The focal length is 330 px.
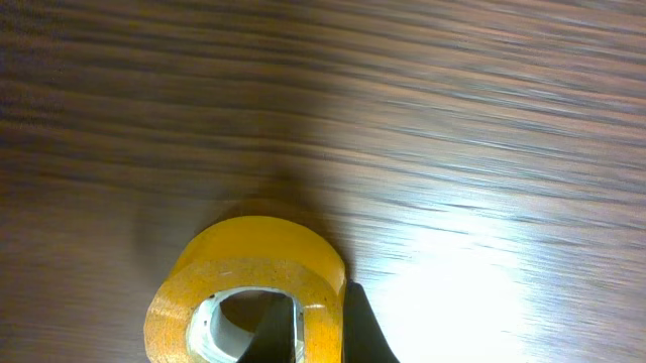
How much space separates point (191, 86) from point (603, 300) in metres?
0.134

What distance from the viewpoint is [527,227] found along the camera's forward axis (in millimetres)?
90

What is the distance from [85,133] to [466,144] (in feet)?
0.312

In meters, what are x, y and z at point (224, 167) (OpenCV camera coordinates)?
(-0.025, -0.003, 0.084)

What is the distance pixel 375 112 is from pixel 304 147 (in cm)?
1.9

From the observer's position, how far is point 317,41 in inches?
2.83

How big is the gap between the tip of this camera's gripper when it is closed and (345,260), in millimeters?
14

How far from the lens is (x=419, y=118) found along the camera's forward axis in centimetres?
7.9

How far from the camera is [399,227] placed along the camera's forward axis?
3.57 inches

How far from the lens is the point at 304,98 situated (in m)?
0.077

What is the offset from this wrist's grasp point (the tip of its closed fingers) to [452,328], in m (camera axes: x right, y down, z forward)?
(0.043, 0.013, 0.011)

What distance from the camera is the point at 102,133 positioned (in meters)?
0.081

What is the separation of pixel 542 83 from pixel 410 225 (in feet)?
0.152

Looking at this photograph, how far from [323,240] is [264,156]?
2.8 cm

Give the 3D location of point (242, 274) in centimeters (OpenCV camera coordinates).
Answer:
(-1.9, 2.3, 8.0)

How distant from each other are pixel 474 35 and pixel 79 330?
0.146 m

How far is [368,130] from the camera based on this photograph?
0.262 feet

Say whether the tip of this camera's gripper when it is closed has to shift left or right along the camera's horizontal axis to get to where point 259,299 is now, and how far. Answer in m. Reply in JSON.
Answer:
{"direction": "left", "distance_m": 0.019}

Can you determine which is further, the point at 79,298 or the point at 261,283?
the point at 79,298

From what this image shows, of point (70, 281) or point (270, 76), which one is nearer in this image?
point (270, 76)

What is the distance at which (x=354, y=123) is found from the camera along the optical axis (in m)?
0.079

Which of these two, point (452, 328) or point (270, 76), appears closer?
point (270, 76)

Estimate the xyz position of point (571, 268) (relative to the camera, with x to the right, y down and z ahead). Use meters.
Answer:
(0.074, 0.026, 0.096)

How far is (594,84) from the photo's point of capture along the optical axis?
7.5 centimetres
